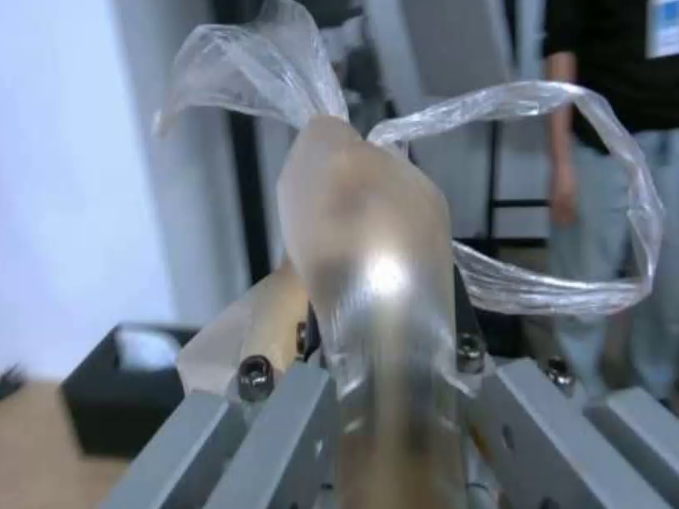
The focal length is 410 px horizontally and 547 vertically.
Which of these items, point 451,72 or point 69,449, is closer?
point 69,449

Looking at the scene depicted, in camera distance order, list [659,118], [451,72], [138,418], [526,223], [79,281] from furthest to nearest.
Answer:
1. [526,223]
2. [451,72]
3. [659,118]
4. [79,281]
5. [138,418]

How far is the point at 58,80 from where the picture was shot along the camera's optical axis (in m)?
0.53

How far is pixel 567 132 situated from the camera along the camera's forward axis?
1167 mm

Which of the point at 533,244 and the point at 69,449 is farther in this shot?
the point at 533,244

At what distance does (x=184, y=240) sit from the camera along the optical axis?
65.9 centimetres

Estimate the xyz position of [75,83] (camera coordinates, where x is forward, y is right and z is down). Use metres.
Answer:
(0.531, -0.348, -0.169)

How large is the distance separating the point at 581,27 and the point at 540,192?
1.34 metres

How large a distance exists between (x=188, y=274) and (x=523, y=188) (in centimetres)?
221.4

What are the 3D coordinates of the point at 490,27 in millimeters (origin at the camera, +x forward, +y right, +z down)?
(1242, 465, -525)

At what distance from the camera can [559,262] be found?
1.32 meters

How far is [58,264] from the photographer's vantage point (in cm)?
63.4

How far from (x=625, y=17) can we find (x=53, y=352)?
1.44 meters

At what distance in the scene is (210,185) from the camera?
72.7 cm

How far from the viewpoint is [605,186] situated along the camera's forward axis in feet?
3.83

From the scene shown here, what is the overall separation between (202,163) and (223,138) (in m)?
0.08

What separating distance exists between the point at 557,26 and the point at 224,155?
3.250 feet

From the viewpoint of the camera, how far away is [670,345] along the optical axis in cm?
136.5

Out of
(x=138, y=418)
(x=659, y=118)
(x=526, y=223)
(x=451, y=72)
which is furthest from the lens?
(x=526, y=223)

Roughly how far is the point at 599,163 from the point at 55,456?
4.490ft

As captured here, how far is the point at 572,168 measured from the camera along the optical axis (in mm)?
1166

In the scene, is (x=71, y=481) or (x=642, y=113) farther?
(x=642, y=113)

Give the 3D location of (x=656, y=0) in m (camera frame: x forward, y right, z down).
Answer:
(1.024, 0.808, -0.488)
